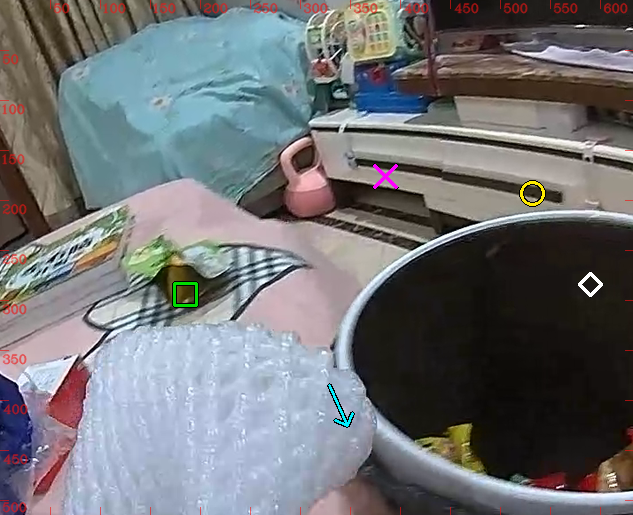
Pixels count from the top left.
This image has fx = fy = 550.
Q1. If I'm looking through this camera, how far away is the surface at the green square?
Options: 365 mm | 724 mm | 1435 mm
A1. 365 mm

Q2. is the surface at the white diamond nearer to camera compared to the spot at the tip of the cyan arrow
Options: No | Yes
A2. No

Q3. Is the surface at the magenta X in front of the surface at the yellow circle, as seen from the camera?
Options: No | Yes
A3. No

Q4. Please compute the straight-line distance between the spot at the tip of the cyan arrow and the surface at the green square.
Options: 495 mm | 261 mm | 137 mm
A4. 261 mm

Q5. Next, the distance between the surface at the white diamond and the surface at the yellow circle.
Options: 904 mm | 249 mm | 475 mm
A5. 904 mm

